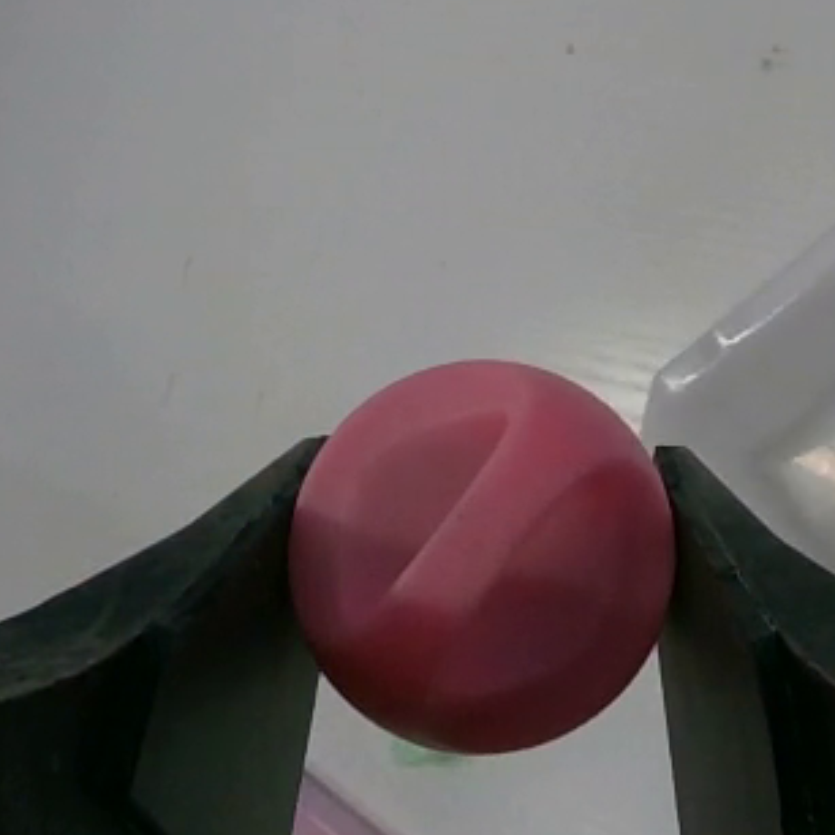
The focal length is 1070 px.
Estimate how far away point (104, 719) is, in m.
0.068
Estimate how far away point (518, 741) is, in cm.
11.4
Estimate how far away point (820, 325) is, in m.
0.342
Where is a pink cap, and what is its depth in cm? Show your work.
Pixel: (485, 529)
Opposite edges: (481, 363), (481, 752)
Span in pixels = 752 - 363 = 389 px
Actual span ≈ 4.3 cm
Distance from the camera = focal length × actual span / span in pixels = 1070 × 4.3 / 389 = 11.8 cm
